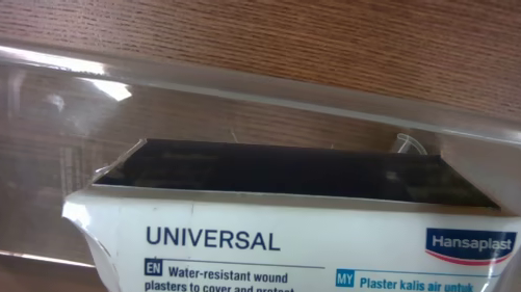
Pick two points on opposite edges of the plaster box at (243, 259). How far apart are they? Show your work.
Actual size ≈ 7.2 cm
Edges: (90, 251), (500, 275)
Size in the image = √((500 − 90)² + (275 − 251)²) = 411 px
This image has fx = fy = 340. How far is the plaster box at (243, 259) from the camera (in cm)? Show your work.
Depth = focal length × actual size ÷ size in the image = 340 × 7.2 ÷ 411 = 6.0 cm
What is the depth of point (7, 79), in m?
0.17
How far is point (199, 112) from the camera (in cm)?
17.8
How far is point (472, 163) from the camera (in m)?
0.18
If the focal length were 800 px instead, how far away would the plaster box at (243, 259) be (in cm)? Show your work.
Depth = focal length × actual size ÷ size in the image = 800 × 7.2 ÷ 411 = 14.0 cm
